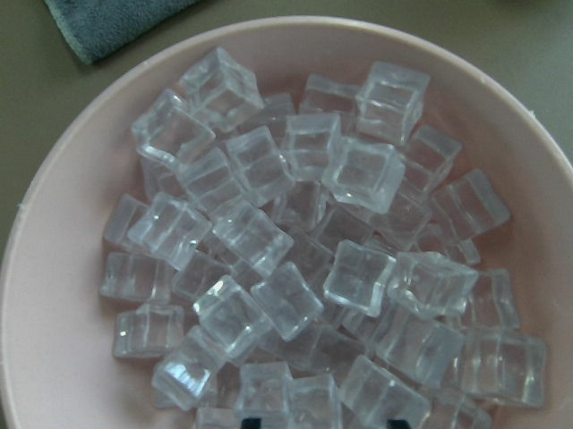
[request] Report the depth value at the ice near [221, 89].
(A) 7 cm
(B) 16 cm
(C) 36 cm
(D) 3 cm
[reply] B
[request] The ice near [221, 89] width?
(A) 1 cm
(B) 3 cm
(C) 6 cm
[reply] B
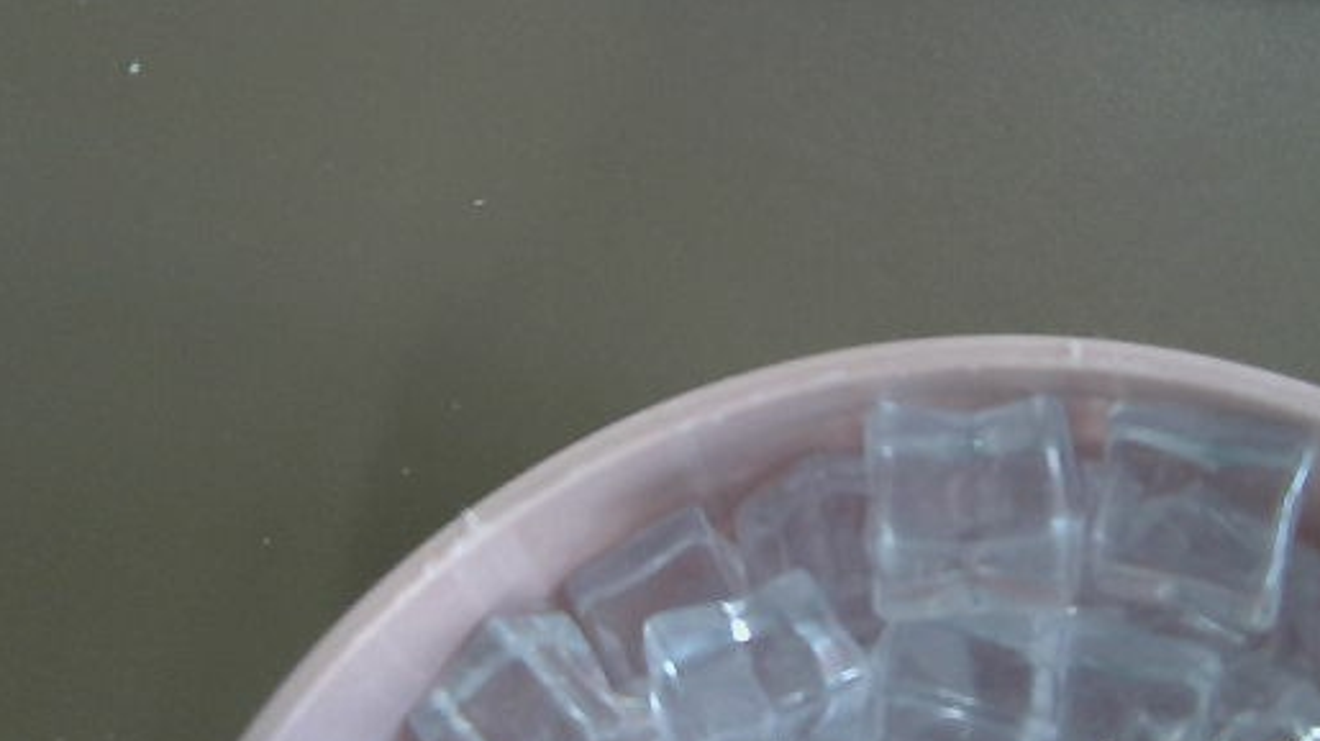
[request] Report the depth value at the ice near [975, 491].
(A) 7 cm
(B) 14 cm
[reply] B
